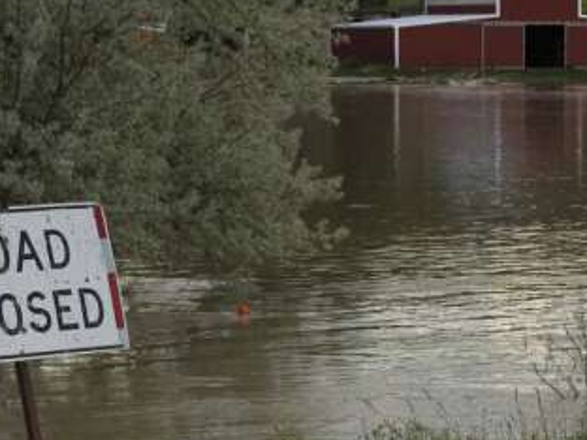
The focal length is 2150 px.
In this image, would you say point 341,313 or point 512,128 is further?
point 512,128

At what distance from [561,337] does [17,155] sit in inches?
249

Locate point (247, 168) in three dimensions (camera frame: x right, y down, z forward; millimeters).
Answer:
(-549, -618, 25677)

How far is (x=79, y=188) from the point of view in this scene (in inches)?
931

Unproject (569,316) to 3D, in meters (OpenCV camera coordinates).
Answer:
(3.25, 1.15, 25.28)

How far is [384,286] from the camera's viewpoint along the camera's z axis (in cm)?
2823

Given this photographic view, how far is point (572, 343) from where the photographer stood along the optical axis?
22.6 m

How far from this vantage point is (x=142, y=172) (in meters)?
24.3

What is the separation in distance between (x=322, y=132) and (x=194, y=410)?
4199cm

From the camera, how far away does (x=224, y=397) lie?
797 inches

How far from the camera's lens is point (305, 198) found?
87.6ft

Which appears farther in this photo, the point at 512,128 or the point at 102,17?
the point at 512,128

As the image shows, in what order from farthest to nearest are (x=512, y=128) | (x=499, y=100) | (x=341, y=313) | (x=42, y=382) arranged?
1. (x=499, y=100)
2. (x=512, y=128)
3. (x=341, y=313)
4. (x=42, y=382)

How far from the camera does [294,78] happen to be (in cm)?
2639

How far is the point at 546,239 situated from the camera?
33.9 m

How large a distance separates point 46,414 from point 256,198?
6.82 meters

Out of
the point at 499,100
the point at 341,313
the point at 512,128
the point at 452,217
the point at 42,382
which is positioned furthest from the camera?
the point at 499,100

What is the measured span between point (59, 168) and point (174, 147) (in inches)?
112

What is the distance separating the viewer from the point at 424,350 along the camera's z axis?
74.6 feet

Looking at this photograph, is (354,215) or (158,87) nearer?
(158,87)

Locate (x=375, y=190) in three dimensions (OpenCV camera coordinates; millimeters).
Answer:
(1632, -581, 42847)

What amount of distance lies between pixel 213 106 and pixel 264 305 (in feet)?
8.27

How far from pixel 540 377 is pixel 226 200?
611 centimetres
